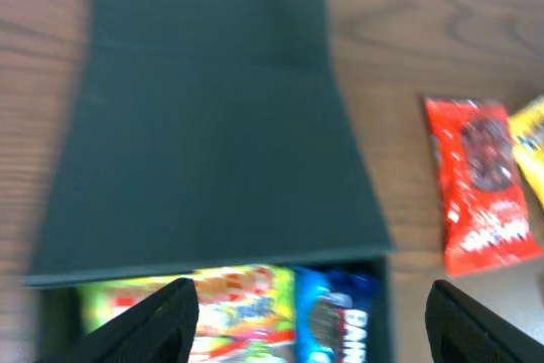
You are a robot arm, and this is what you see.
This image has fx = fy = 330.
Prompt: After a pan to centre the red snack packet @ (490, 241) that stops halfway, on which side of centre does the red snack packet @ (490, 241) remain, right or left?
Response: right

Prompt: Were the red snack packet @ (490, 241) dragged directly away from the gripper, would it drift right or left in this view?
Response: right

